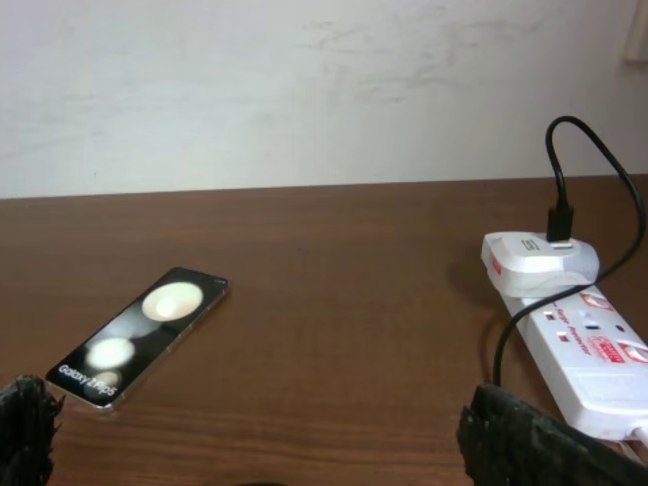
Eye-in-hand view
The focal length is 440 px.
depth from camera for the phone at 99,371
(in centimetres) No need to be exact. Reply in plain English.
It's about 34 centimeters away.

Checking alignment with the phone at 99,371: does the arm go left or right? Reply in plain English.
Pretty sure it's left.

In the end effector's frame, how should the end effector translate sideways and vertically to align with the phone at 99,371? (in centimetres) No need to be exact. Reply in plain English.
It's 13 centimeters to the left and 16 centimeters down in the gripper's frame.

